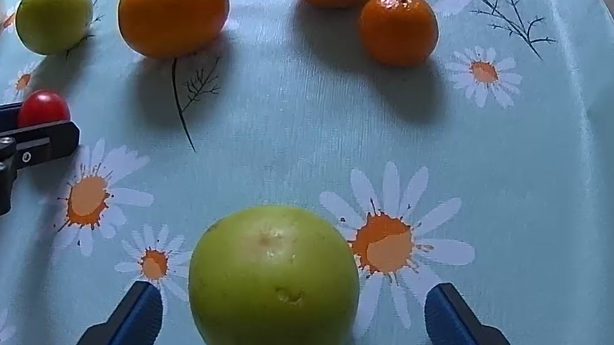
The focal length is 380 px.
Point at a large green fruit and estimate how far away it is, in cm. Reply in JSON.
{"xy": [274, 274], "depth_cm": 9.0}
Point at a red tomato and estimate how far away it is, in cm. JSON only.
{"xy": [42, 107], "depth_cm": 16.4}
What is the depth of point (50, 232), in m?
0.158
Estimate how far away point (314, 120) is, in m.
0.162
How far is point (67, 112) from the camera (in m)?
0.176
